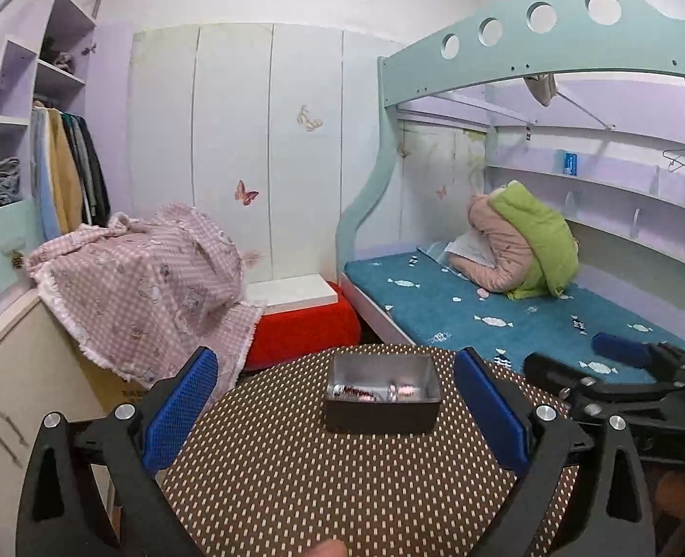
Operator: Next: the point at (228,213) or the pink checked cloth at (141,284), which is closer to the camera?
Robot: pink checked cloth at (141,284)
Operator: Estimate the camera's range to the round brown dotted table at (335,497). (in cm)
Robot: 26.4
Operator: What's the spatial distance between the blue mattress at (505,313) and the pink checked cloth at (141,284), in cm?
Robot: 137.1
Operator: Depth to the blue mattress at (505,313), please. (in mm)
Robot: 1171
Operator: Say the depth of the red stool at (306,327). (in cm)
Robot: 141.3
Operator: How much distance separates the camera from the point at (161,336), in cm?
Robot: 73.4
